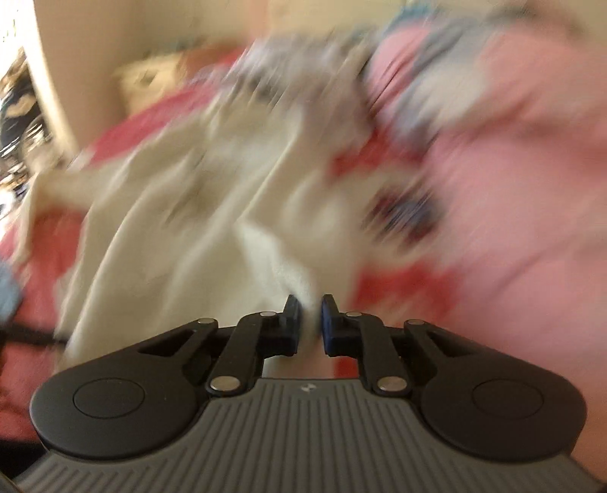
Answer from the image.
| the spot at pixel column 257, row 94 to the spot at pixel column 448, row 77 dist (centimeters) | 33.0 |
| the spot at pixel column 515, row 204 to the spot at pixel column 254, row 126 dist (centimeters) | 39.1 |
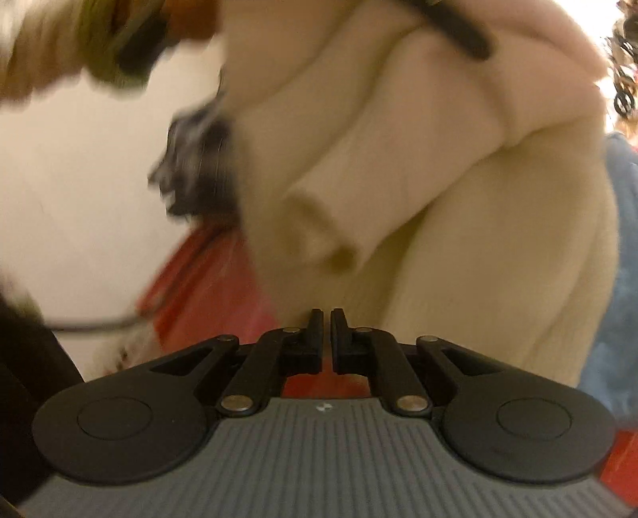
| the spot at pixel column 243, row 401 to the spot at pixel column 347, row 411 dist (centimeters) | 2.4 |
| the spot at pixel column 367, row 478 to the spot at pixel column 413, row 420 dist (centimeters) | 1.9 |
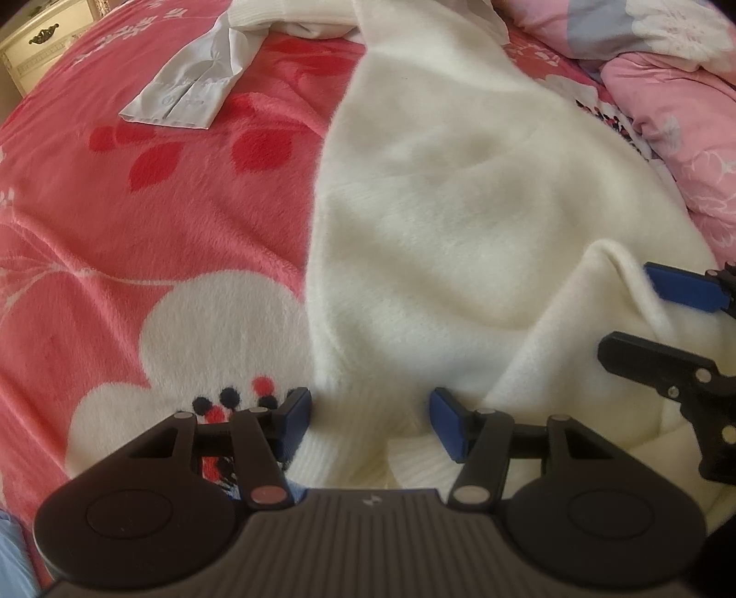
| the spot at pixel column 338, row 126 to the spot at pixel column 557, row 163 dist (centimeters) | 13.6 |
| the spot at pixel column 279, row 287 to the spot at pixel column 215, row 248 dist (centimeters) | 4.9 |
